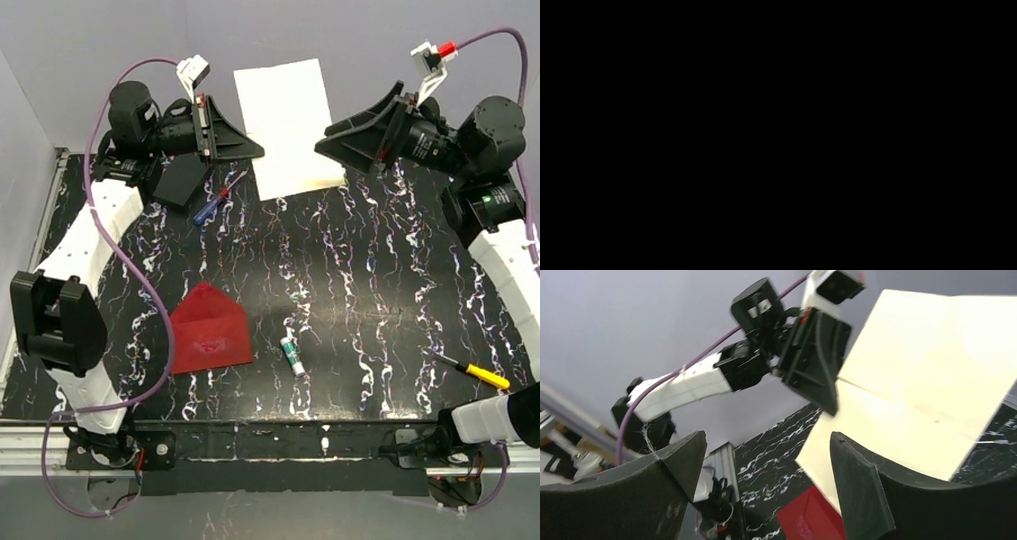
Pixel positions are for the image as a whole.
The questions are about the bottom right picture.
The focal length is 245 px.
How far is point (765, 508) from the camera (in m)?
0.672
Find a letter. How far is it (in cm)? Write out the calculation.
Position in the image: (922, 394)
Opposite edges: (845, 360), (983, 432)
Size in the image = sqrt((983 - 845)^2 + (432 - 360)^2) = 156 px
Real size: about 13.1 cm
Distance = focal length * real size / size in the image = 245 * 13.1 / 156 = 20.6 cm
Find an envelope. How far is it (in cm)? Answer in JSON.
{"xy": [811, 517], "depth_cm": 59.0}
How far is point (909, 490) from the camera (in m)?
0.061
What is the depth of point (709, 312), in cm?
70.4
